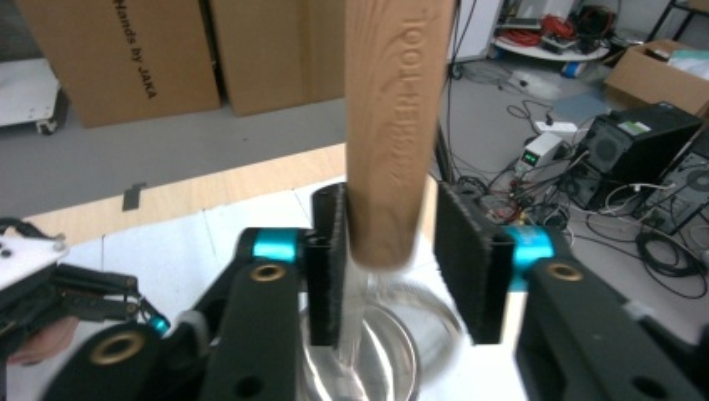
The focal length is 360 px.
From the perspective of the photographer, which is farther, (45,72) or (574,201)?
(45,72)

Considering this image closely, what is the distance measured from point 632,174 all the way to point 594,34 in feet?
5.433

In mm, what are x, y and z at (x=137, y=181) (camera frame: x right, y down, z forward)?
(-892, -83, 1496)

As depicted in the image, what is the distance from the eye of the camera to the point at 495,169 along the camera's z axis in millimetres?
1689

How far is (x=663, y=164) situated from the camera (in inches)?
55.71

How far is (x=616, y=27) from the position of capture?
8.631 ft

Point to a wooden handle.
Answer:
(393, 126)

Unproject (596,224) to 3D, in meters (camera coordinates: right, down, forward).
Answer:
(0.975, 0.094, 1.447)

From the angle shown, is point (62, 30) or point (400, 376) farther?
point (62, 30)

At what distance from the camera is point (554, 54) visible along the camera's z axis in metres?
2.378

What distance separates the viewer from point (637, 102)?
207.1 cm

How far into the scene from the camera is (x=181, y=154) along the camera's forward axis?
1.633 m

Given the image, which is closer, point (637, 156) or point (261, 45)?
point (637, 156)

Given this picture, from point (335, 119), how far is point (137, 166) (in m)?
0.954

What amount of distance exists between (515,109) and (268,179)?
1933 millimetres

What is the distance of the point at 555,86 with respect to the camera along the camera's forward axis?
2.349 m

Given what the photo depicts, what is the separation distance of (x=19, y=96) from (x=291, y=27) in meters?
1.345

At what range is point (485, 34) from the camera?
7.509ft
